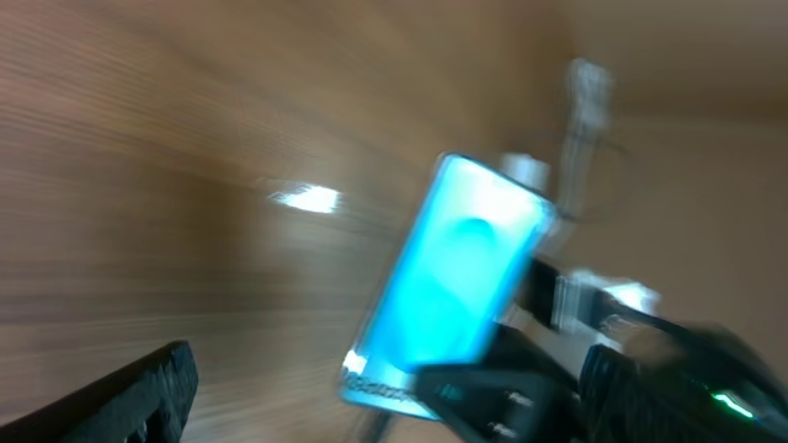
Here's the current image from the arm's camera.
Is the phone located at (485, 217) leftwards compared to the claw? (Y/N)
N

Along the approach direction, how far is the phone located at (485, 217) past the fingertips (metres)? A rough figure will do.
0.12

